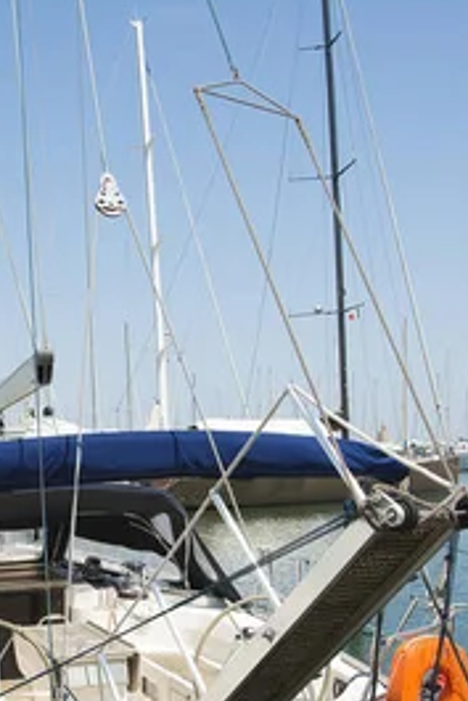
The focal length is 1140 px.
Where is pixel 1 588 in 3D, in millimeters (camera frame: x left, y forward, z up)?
(1725, 8216, -1760)

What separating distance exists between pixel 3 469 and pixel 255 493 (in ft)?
119

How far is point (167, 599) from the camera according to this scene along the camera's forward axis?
788cm

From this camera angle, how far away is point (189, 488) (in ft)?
119

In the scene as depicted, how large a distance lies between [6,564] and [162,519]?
51.6 inches

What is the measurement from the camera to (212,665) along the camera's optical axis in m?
6.68

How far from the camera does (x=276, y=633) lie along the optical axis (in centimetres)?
384

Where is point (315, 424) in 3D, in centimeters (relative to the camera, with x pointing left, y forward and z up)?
(-29, 410, -27)

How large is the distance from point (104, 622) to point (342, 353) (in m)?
16.2

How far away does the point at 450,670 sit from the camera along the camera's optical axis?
16.6 feet

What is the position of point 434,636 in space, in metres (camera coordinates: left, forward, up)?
(-0.94, 5.25, -1.33)

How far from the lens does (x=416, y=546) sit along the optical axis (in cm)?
361

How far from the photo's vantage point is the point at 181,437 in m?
6.28

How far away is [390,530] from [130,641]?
3.89m

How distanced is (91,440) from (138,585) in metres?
2.34

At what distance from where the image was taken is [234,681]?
13.0 ft

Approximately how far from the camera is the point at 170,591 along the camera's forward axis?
805 cm
